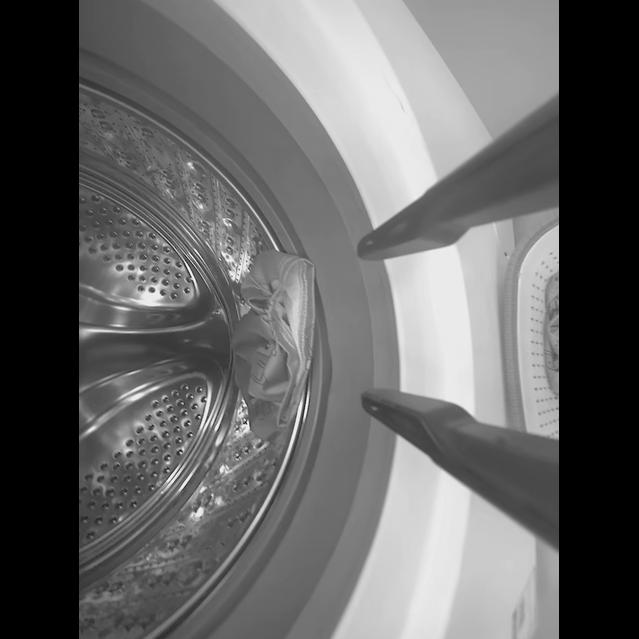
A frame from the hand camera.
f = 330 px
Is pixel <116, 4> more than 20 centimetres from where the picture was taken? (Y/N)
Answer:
N
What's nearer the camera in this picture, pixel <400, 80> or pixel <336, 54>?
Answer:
pixel <336, 54>
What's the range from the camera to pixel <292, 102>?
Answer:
around 14.5 centimetres
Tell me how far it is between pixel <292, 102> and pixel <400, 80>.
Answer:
around 9.6 centimetres
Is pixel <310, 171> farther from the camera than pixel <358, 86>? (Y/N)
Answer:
N
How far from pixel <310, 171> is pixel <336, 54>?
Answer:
around 7.8 centimetres
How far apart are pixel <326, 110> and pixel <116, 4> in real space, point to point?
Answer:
around 9.7 centimetres
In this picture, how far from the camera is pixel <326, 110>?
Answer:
around 16.6 centimetres
